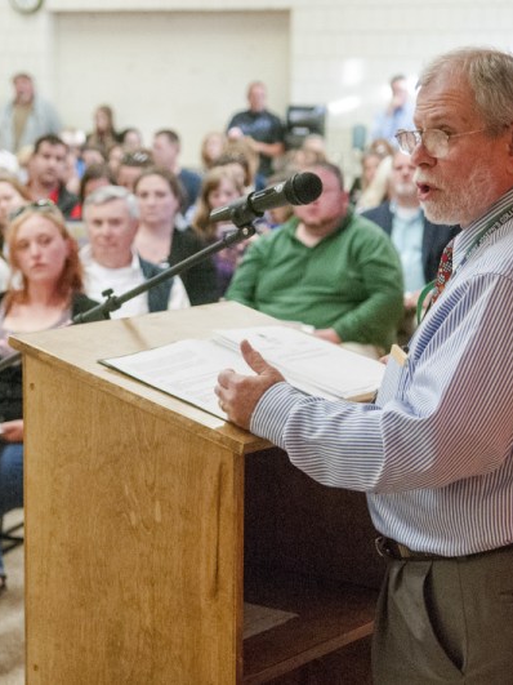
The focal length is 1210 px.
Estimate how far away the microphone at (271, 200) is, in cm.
193.4
